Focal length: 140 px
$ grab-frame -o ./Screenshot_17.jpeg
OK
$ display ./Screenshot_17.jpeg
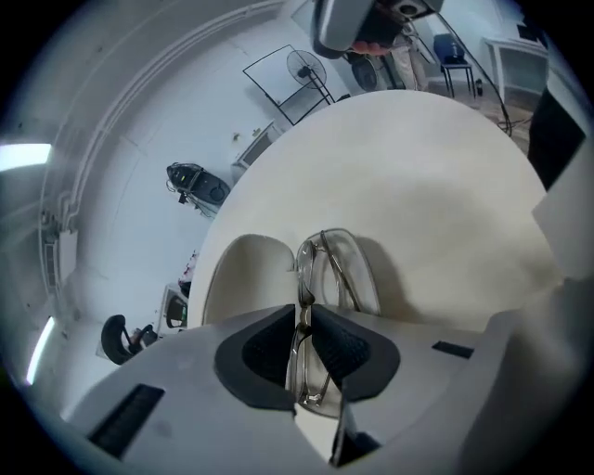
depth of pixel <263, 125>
6.8 ft.

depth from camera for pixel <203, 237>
7.4 ft.

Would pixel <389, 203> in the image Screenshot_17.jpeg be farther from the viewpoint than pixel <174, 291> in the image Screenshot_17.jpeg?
No.

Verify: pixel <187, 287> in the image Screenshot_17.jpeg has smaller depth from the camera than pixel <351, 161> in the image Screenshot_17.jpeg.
No.

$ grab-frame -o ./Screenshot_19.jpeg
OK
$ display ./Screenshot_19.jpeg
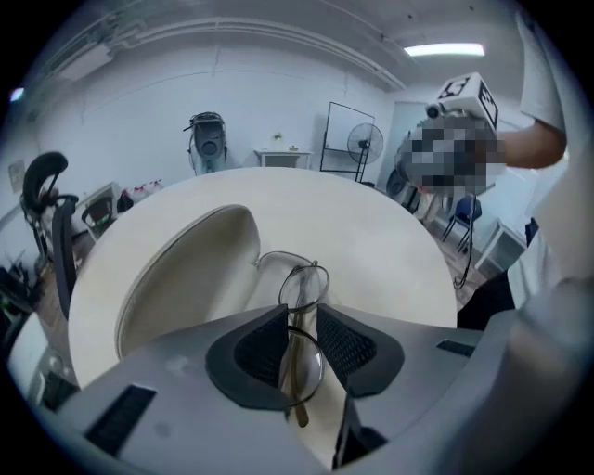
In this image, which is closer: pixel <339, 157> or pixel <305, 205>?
Pixel <305, 205>.

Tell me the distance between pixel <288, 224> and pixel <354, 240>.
0.5 ft.

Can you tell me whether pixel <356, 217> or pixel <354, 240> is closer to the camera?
Pixel <354, 240>.

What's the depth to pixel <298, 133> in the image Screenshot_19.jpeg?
7.4 ft.

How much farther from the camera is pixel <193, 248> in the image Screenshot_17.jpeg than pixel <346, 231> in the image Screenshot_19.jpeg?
6.3 ft.

